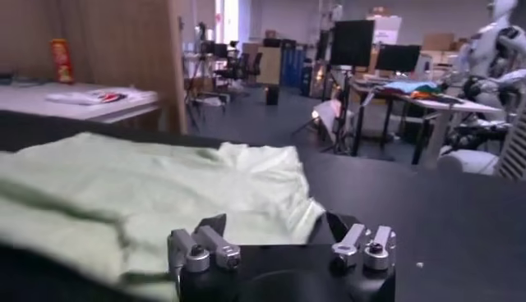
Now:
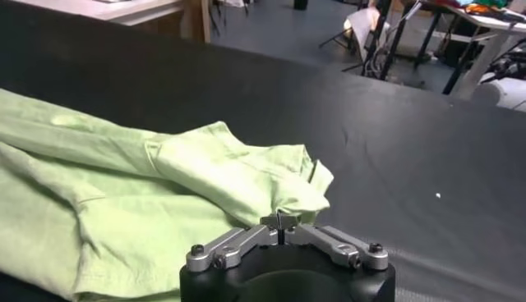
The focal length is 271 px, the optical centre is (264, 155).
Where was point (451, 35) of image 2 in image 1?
[406, 118]
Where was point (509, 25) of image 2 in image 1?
[448, 105]
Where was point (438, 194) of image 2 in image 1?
[421, 261]
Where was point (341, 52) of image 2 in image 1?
[313, 138]
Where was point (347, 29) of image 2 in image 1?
[315, 118]
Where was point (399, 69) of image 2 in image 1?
[368, 149]
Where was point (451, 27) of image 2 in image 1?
[404, 111]
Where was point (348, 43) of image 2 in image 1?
[318, 130]
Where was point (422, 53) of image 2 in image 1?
[385, 134]
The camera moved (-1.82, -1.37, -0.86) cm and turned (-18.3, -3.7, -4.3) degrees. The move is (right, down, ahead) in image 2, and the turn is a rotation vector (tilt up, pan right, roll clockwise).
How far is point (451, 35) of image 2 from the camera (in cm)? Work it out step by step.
Match in image 1: (406, 118)
Lens distortion: small
Corrected for the turn = (406, 118) rotated by (18.3, 3.7, 4.3) degrees = (451, 33)
Shift in y = 33 - 35 = -2 px, too small to triangulate
Estimated depth ≈ 312.7 cm
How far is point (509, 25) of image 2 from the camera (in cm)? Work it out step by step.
Match in image 1: (448, 105)
Lens distortion: small
Corrected for the turn = (448, 105) rotated by (18.3, 3.7, 4.3) degrees = (506, 19)
Shift in y = 19 - 25 = -6 px, too small to triangulate
Estimated depth ≈ 112.3 cm
